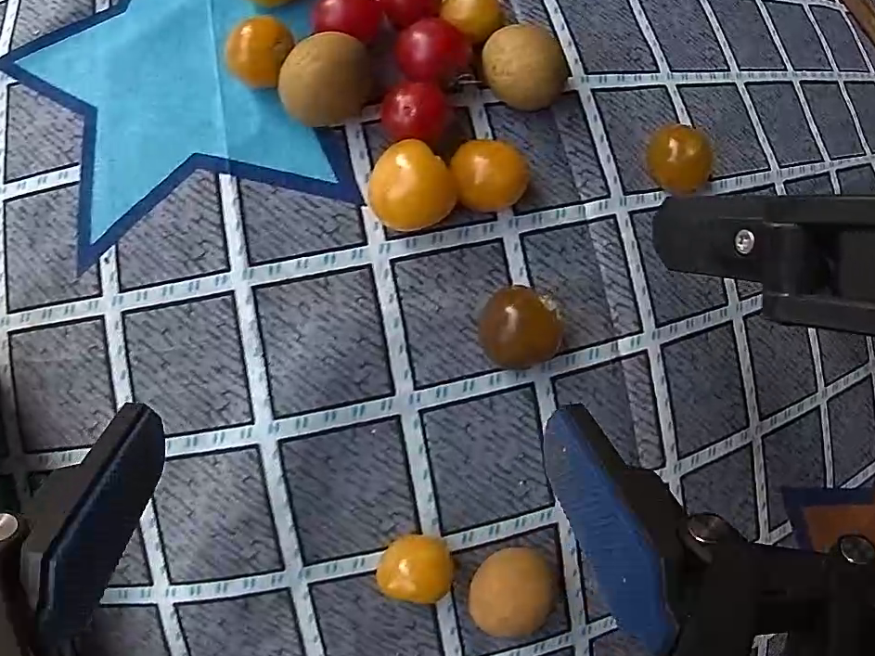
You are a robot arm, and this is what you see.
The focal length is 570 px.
The horizontal direction the blue star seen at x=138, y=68 must move in the image to reach the brown fruit seen at x=328, y=72 is right.
Seen from the camera, the offset of the blue star seen at x=138, y=68 from the yellow-orange tomato seen at x=411, y=189 is 8.7cm left, 4.6cm up and 2.5cm forward.
the on-screen vertical direction for getting the brown fruit seen at x=328, y=72 to the yellow-orange tomato seen at x=411, y=189 is down
